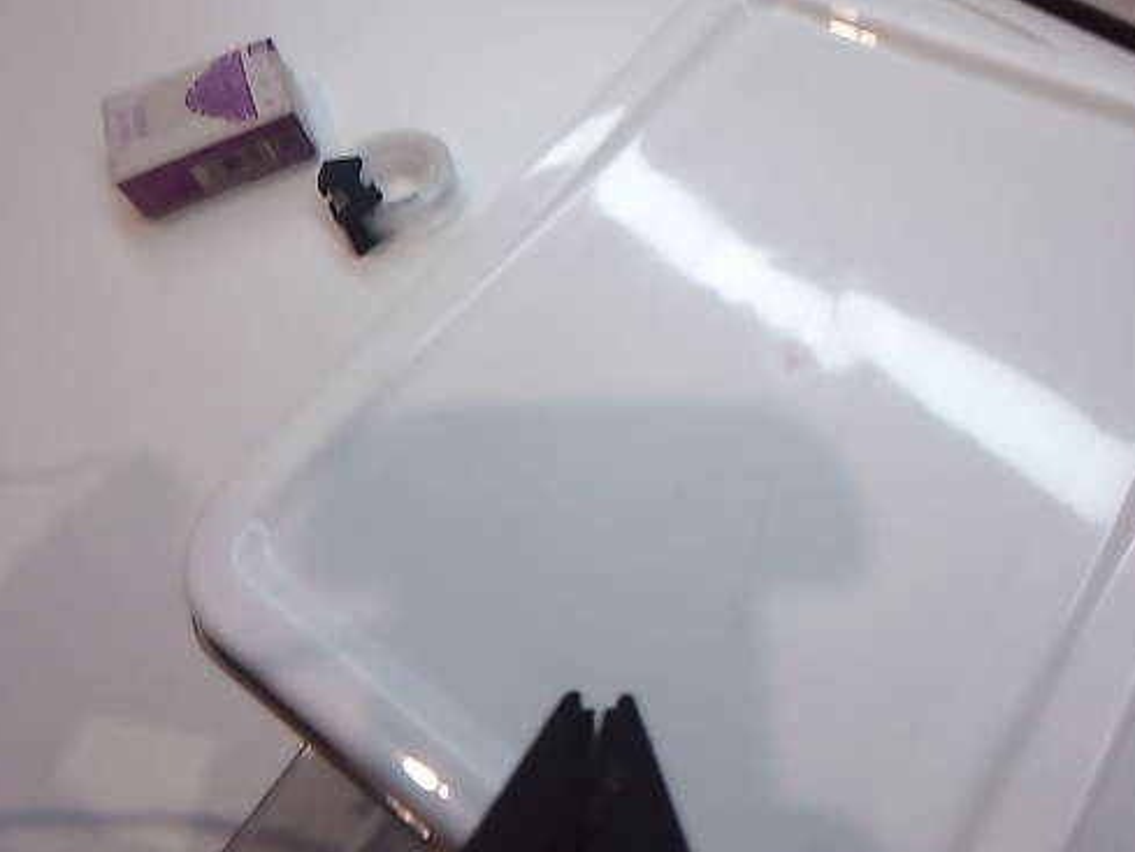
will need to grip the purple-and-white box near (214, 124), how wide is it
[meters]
About 0.053m.
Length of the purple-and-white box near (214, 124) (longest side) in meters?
About 0.076m.
